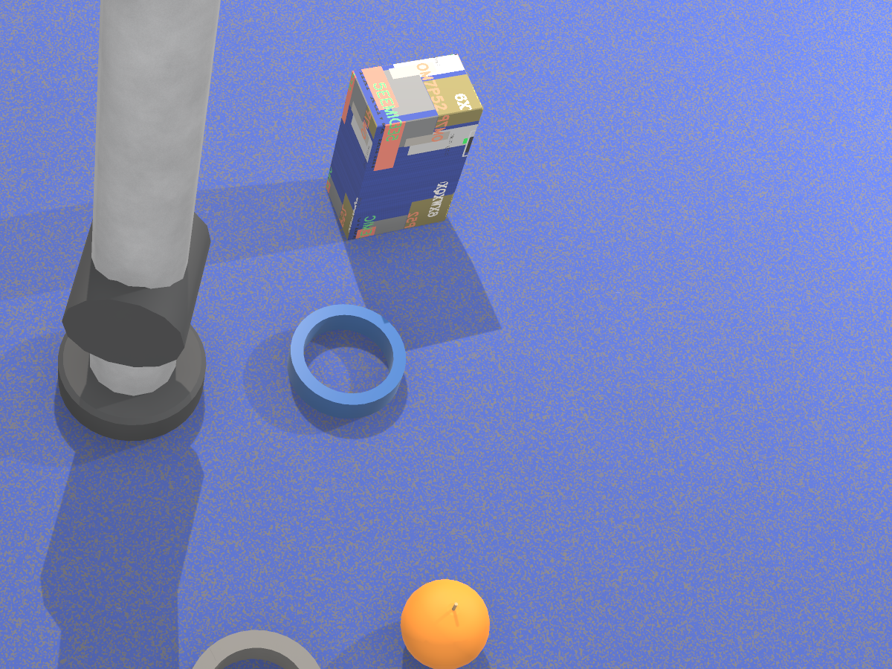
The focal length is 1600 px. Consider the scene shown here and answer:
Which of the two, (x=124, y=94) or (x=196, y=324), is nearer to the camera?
(x=124, y=94)

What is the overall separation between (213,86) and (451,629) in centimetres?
58.2

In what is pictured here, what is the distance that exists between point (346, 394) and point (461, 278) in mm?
178

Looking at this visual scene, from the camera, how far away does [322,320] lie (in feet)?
4.422

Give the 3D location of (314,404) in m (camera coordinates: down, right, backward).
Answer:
(0.057, -0.109, -1.323)

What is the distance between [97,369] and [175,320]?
14.1 centimetres

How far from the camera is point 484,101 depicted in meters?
1.542

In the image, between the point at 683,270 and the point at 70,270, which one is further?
the point at 683,270

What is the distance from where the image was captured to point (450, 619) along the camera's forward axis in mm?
1189

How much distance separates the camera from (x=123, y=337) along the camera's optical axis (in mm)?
1162

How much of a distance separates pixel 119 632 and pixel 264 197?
0.426m

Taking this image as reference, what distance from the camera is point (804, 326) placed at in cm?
147.7

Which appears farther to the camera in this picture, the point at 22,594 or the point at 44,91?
the point at 44,91

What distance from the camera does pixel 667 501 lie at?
1.351 meters

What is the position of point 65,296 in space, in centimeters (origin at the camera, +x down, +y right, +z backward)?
(-3.1, -31.8, -133.8)

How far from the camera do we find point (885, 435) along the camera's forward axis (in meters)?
1.432

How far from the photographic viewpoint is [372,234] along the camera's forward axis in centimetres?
143.1
